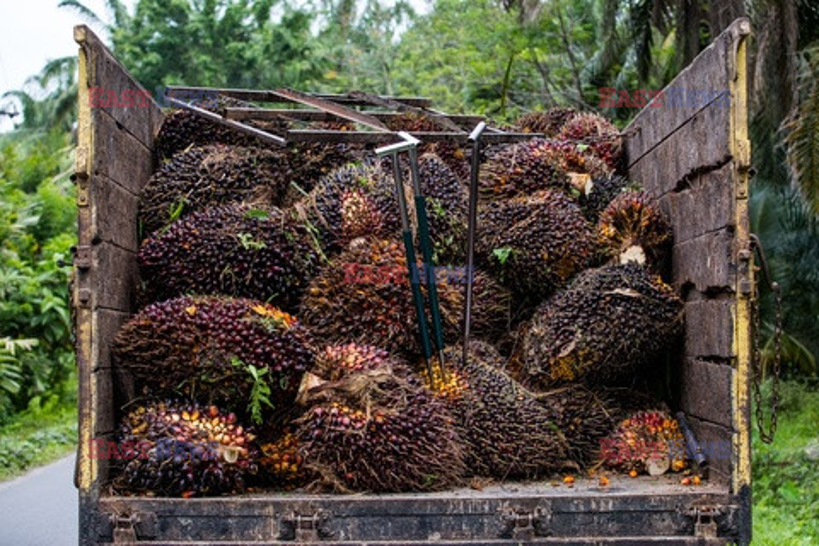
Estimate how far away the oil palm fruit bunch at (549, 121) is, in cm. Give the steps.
Edge pixels: (515, 125), (576, 112)
Real size: about 33.4 cm
Apparent size = sqrt((576 - 515)^2 + (125 - 112)^2) = 62 px
Focal length: about 970 px
Depth = focal length * real size / apparent size = 970 * 33.4 / 62 = 522.5 cm
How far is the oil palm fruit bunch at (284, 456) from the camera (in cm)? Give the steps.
Edge pixels: (286, 432), (286, 486)
Real size: about 18.8 cm
Apparent size = 486 - 432 = 54 px
Depth = focal length * real size / apparent size = 970 * 18.8 / 54 = 337.7 cm
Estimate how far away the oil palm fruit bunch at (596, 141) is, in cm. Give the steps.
Edge pixels: (563, 124), (624, 161)
Real size: about 36.3 cm
Apparent size = sqrt((624 - 563)^2 + (161 - 124)^2) = 71 px
Depth = focal length * real size / apparent size = 970 * 36.3 / 71 = 495.9 cm
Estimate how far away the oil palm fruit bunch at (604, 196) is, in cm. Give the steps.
Edge pixels: (620, 174), (584, 215)
Real size: about 24.9 cm
Apparent size = sqrt((620 - 584)^2 + (215 - 174)^2) = 55 px
Depth = focal length * real size / apparent size = 970 * 24.9 / 55 = 439.1 cm
